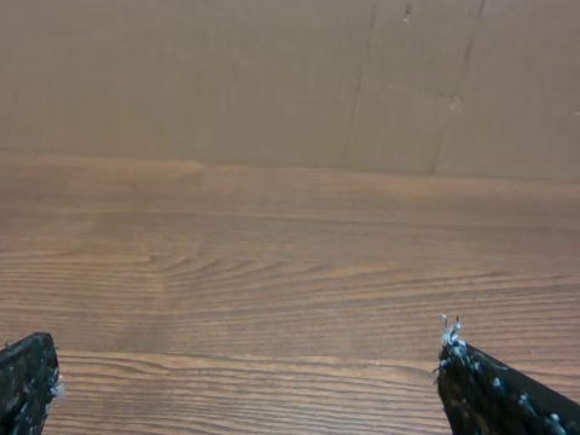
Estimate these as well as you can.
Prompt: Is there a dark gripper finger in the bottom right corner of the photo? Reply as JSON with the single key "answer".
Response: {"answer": "yes"}

Prompt: Quick one: the cardboard wall at (253, 74) or the spot at pixel (168, 286), which is farther out from the camera?
Response: cardboard wall at (253, 74)

Prompt: i need the depth for the spot at pixel (150, 375)
In meters, please. No need to be exact.
Response: 0.27

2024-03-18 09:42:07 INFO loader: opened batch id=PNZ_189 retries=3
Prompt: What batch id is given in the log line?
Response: The batch id is PNZ_189

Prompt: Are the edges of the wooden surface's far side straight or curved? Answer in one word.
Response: Straight

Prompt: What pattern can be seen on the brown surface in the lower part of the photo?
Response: It has a wood grain pattern of streaks running mostly from side to side.

